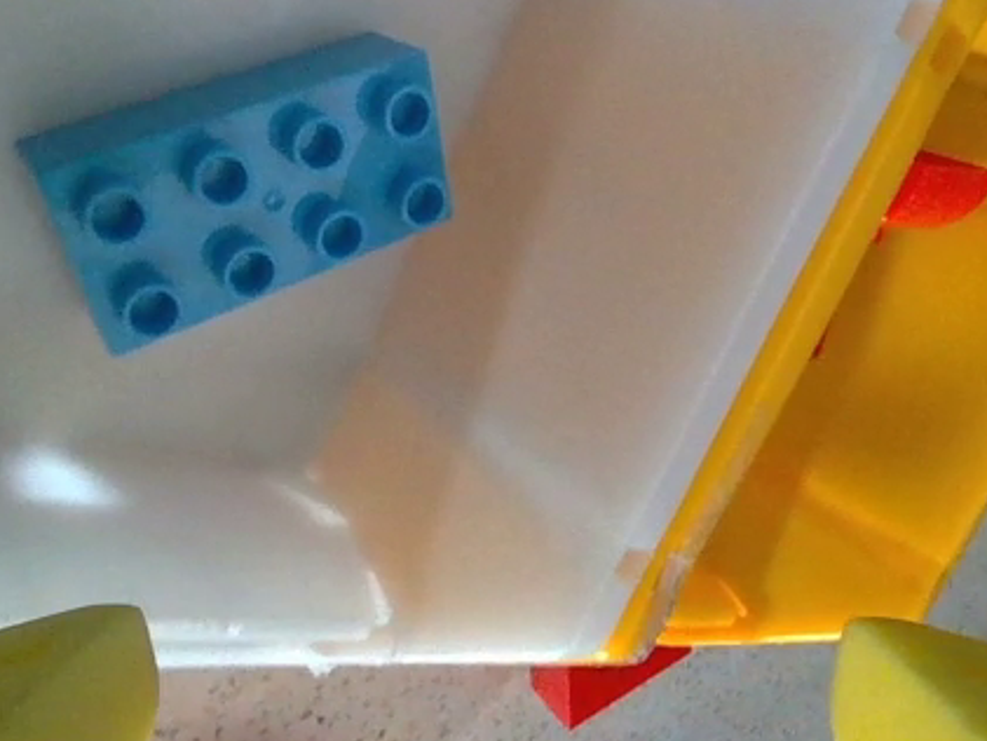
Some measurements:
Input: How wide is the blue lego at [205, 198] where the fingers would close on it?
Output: 3.5 centimeters or so.
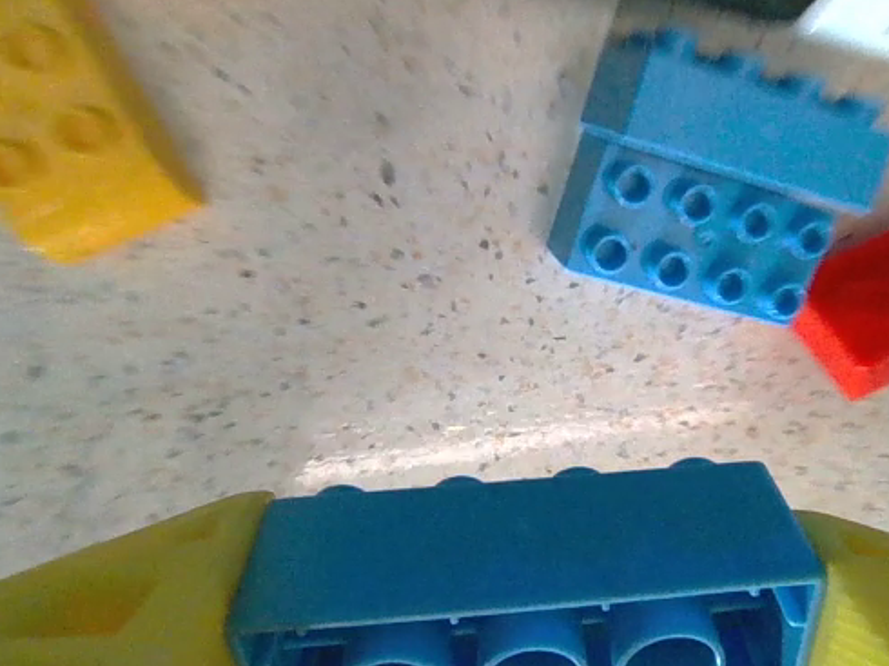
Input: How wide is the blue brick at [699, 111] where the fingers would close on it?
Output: 2.5 centimeters or so.
